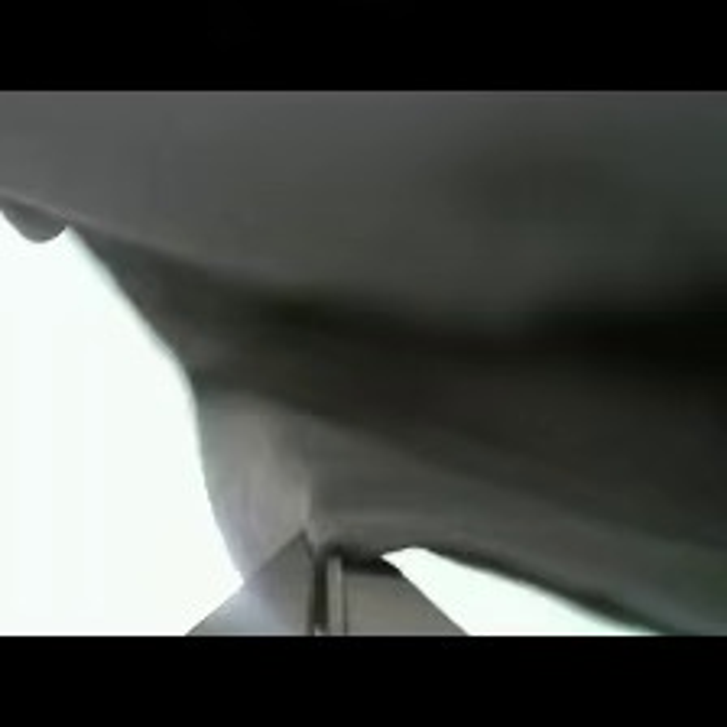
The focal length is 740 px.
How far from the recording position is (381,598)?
147mm

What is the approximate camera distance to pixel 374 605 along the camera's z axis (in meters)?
0.14

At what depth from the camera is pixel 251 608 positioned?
0.14m
